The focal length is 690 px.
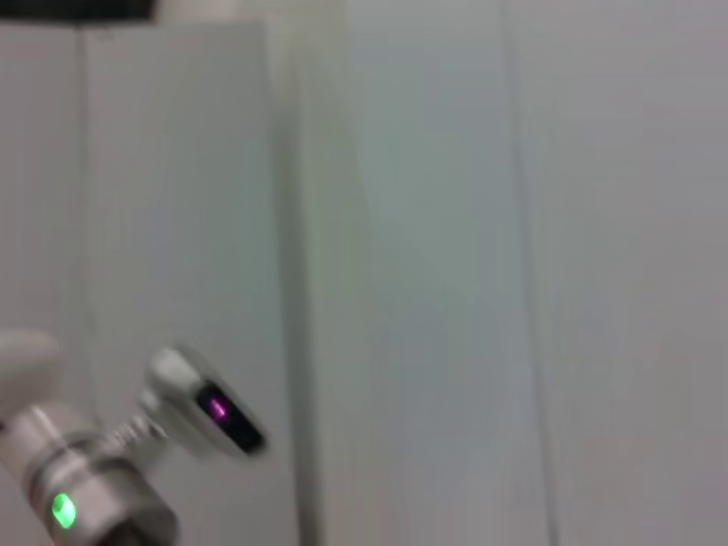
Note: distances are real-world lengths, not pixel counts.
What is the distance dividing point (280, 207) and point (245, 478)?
517mm

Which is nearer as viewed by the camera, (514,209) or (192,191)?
(514,209)

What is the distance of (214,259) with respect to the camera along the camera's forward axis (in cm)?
130.6

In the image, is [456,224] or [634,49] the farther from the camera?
[456,224]

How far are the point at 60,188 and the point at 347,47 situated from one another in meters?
0.611

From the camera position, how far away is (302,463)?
1.352m

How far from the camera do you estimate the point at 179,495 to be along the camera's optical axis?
1260 mm

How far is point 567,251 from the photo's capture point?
57.3 centimetres

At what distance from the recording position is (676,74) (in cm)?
45.1

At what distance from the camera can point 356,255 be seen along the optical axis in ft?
3.352

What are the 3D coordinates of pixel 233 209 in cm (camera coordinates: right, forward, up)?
(-26.5, 132.2, 12.7)

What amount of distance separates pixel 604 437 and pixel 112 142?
3.481 ft

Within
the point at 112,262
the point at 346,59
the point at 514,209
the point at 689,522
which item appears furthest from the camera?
the point at 112,262

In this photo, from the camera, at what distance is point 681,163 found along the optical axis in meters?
0.456

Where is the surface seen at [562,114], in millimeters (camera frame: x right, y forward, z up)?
(154, 560, 131)

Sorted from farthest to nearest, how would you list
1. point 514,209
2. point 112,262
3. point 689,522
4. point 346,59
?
point 112,262 → point 346,59 → point 514,209 → point 689,522

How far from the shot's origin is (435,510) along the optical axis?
0.841 m

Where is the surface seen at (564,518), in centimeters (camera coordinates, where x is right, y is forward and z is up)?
(16.7, 60.2, -21.0)

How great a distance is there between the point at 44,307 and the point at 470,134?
2.896 feet

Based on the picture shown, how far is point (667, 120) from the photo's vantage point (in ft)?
1.515

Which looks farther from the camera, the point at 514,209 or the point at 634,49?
the point at 514,209

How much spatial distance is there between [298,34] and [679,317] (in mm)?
927

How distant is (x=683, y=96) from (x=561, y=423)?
28.8 centimetres
